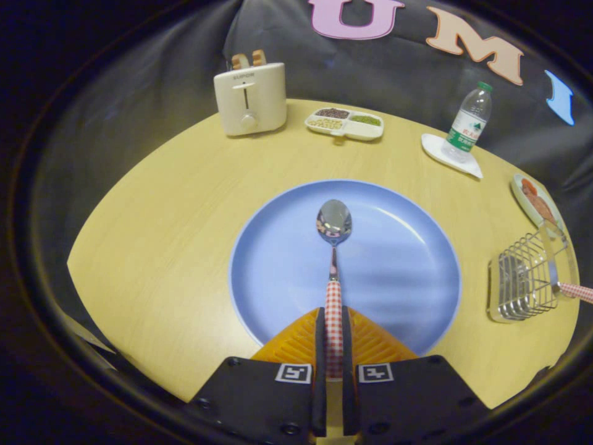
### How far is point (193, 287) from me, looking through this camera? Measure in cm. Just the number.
18.9

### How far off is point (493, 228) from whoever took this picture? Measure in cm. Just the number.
20.3

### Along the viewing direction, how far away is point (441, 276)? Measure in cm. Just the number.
15.2

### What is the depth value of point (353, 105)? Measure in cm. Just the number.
53.6

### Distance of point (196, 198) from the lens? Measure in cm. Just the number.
27.4

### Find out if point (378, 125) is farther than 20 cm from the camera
yep

